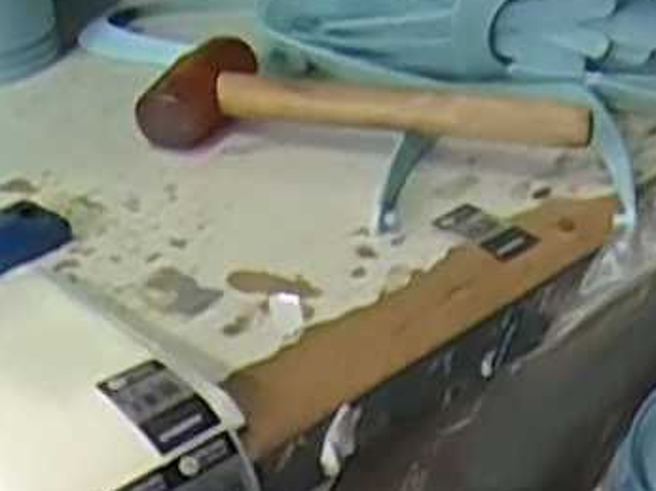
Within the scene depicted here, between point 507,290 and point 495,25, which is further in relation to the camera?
point 495,25

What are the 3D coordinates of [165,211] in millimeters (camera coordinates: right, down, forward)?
(-99, -21, 695)

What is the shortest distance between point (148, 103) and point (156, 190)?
6.2cm

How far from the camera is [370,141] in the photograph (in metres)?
0.75

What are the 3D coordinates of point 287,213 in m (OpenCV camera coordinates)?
(-0.025, -0.020, 0.694)

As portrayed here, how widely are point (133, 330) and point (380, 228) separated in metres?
0.16

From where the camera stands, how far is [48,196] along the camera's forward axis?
2.348 ft

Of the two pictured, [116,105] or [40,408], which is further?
[116,105]

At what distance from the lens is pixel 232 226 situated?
675 mm

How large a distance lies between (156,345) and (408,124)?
254 mm

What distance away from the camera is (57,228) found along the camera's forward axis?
66.4 centimetres

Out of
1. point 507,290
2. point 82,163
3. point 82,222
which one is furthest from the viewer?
point 82,163

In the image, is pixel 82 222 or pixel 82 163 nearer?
pixel 82 222

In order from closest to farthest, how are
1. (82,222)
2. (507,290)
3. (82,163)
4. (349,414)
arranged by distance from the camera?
(349,414), (507,290), (82,222), (82,163)

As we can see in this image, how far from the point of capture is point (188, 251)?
65.0 centimetres

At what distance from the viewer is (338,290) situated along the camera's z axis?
612mm

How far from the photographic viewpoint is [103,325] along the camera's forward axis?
568 millimetres

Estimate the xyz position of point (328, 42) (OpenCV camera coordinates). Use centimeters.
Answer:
(0.1, -15.5, 87.7)

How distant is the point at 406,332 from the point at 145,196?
0.22 meters

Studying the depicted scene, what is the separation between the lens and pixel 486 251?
0.65 meters

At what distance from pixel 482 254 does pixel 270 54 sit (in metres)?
0.29

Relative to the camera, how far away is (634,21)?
2.639 feet

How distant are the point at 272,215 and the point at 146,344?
16.2 cm
